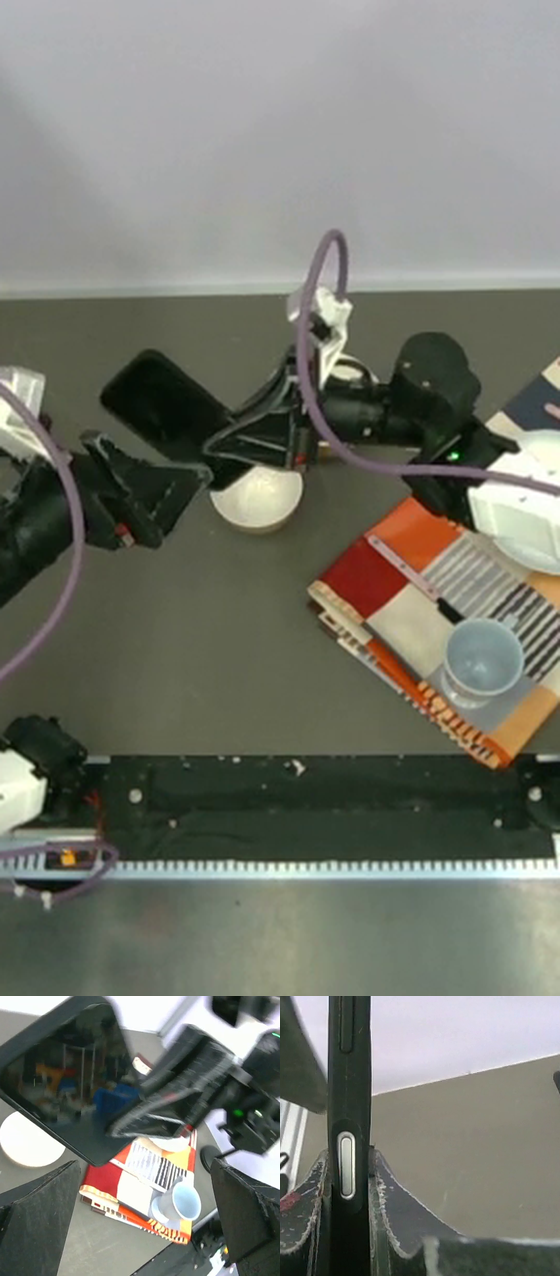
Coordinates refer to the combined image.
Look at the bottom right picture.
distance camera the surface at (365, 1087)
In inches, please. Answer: I'd estimate 4 in.
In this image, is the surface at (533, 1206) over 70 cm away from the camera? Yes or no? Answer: no
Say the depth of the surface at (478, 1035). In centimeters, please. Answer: Depth: 67 cm.
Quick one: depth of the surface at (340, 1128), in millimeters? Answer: Somewhere near 100 mm.
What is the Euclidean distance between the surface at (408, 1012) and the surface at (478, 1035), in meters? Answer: Around 0.13 m, point to point.
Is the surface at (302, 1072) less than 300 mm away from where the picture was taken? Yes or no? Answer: yes
